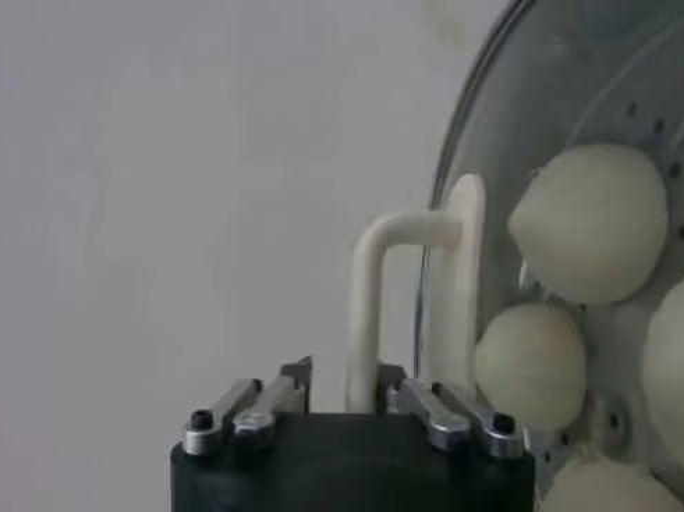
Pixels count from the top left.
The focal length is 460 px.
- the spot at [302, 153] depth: 21 in.
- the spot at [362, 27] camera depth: 22 in.
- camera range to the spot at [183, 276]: 20 in.
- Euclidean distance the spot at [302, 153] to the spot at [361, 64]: 5 in.
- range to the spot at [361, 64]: 22 in.
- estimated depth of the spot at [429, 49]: 22 in.
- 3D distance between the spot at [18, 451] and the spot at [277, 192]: 16 in.
